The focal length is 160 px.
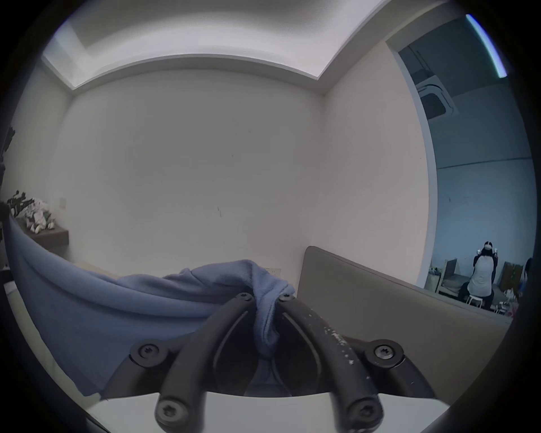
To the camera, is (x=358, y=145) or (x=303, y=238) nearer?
(x=358, y=145)

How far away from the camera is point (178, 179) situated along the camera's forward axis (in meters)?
0.946

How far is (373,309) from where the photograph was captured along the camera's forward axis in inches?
17.62

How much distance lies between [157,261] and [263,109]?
1.367 meters

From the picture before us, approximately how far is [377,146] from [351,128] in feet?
0.942

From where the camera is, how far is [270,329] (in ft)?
0.268

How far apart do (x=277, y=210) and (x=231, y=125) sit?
70.2 cm

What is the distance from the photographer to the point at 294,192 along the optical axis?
3.680 ft

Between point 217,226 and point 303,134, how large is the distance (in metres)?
0.937

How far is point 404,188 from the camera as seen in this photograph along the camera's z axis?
474 millimetres

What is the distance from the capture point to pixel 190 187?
3.173ft

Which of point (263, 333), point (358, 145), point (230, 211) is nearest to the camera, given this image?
point (263, 333)

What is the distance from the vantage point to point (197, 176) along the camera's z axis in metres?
0.975

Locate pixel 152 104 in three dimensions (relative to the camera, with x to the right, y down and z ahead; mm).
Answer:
(-960, -910, 846)

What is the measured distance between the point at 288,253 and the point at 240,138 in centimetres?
88.3

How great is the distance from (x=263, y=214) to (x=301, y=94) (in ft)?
3.587

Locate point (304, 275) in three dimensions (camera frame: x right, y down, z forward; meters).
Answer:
(0.237, 0.415, 1.063)

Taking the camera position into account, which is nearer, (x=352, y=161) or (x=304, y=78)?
(x=352, y=161)

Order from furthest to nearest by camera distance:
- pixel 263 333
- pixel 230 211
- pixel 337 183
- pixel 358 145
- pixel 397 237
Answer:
1. pixel 230 211
2. pixel 337 183
3. pixel 358 145
4. pixel 397 237
5. pixel 263 333

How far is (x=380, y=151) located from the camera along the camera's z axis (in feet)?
1.971

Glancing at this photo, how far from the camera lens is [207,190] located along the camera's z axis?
99.3cm

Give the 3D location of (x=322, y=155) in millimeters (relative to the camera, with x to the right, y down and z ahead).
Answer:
(407, -481, 1156)

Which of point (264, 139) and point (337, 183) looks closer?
point (337, 183)
